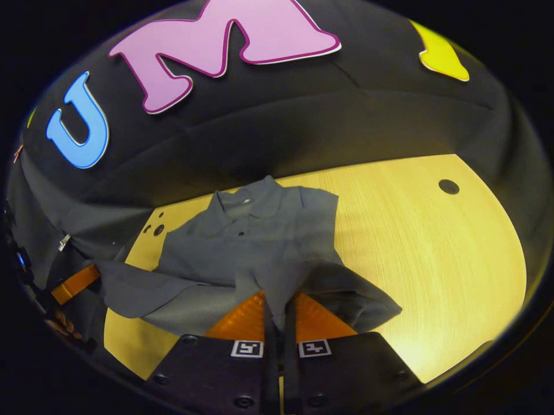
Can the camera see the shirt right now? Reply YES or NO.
YES
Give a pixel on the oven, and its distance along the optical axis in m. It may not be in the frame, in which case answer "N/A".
N/A
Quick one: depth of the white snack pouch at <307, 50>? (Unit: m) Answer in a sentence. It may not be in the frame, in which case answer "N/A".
N/A
